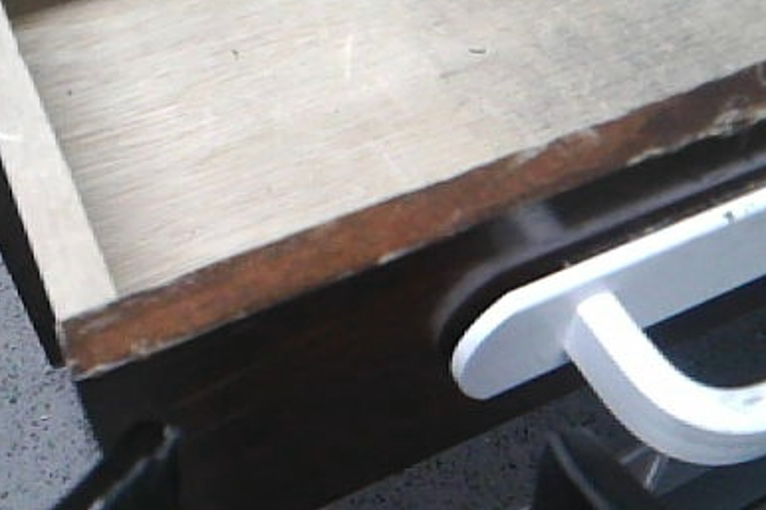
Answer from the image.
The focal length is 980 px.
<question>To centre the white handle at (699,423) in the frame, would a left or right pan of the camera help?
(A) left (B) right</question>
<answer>(B) right</answer>
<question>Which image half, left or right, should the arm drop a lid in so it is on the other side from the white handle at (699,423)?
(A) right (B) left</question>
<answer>(B) left</answer>
